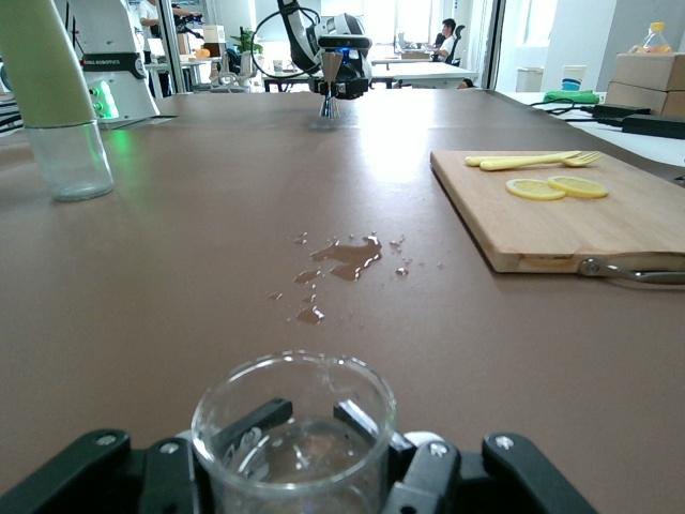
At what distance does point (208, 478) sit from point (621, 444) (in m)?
0.173

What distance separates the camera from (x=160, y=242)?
0.373 m

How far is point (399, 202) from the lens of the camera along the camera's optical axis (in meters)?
0.451

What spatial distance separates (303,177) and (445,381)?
392mm

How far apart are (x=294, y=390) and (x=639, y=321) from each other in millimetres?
222

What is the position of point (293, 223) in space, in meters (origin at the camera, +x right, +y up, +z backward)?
(-0.050, 0.035, -0.406)

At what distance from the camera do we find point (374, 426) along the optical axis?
13.8cm

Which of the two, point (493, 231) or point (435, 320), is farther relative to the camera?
point (493, 231)

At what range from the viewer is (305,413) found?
0.155 m

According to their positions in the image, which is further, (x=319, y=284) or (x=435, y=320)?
(x=319, y=284)

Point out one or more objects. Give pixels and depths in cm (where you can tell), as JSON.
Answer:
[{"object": "small spill", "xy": [344, 258], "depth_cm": 33.8}, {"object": "clear glass cup", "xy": [292, 434]}]

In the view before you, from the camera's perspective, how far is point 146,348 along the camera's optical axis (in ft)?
0.788

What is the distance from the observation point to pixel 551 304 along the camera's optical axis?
10.68 inches

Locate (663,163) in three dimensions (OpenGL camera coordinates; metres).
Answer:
(0.435, 0.131, -0.562)

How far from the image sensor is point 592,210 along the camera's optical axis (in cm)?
37.5

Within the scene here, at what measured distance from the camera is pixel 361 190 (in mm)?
496

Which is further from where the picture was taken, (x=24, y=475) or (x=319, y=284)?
(x=319, y=284)

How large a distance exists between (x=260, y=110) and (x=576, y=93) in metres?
0.944
